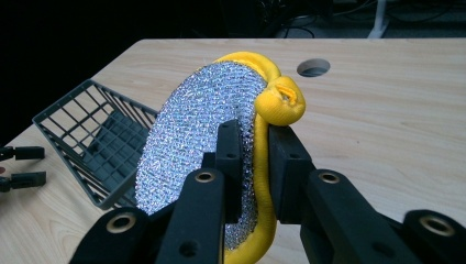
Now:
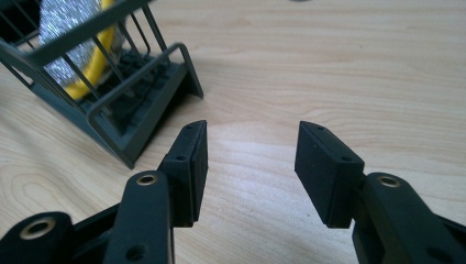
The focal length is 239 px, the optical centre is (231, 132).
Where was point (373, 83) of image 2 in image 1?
[364, 186]
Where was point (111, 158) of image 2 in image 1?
hidden
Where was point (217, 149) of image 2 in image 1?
hidden
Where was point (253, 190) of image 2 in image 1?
out of view
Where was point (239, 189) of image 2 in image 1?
out of view
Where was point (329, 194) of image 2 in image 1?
on the gripper
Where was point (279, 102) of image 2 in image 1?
hidden
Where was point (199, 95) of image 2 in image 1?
hidden
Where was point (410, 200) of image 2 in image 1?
on the gripper
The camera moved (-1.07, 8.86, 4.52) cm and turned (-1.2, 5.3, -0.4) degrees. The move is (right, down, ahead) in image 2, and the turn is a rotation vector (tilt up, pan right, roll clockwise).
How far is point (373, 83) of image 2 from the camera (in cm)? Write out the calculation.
Same point in image 1: (364, 186)
Lens distortion: small
Without the rotation = (364, 186) rotated by (1.2, -5.3, 0.4) degrees = (336, 179)
Disparity in y = 179 - 83 = 96 px
Pixels from centre = 179 - 132 = 47 px
Depth = (focal length · move down - pixels from centre · move ahead) / disparity = (239 · 8.86 - 47 · 4.52) / 96 = (2117.54 - 212.44) / 96 = 1905.1 / 96 = 19.8 cm
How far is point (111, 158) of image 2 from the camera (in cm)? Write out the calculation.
Same point in image 1: hidden, so can't triangulate
Depth by eye ≈ 20.3 cm
